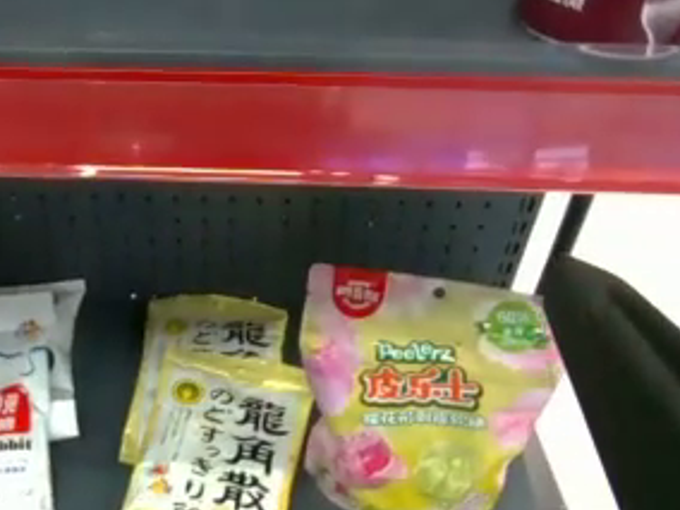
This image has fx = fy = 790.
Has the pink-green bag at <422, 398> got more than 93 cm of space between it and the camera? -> No
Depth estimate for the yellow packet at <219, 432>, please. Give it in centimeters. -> Somewhere near 64.8 cm.
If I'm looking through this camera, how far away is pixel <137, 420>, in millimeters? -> I'd estimate 651 mm.
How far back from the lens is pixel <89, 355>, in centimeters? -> Roughly 70.9 cm.
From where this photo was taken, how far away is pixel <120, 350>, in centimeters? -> Somewhere near 71.8 cm.
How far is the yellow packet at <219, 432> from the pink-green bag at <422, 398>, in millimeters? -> 178 mm
